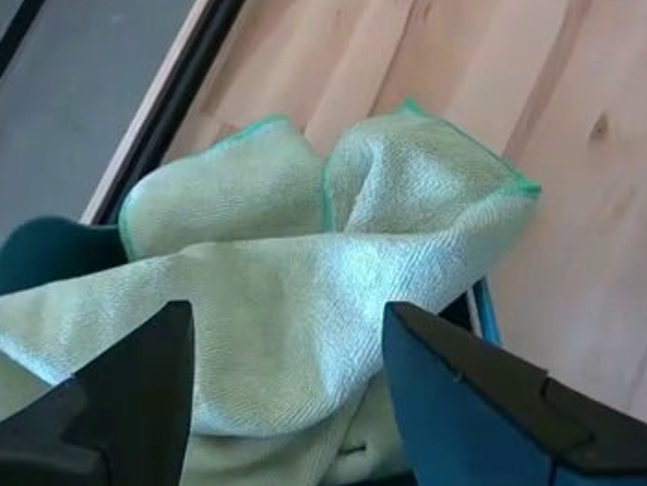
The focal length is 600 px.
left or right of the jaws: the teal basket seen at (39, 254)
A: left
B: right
A

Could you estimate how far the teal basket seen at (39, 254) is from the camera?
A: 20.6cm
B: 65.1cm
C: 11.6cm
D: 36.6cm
D

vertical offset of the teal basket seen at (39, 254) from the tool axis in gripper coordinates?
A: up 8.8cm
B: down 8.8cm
B

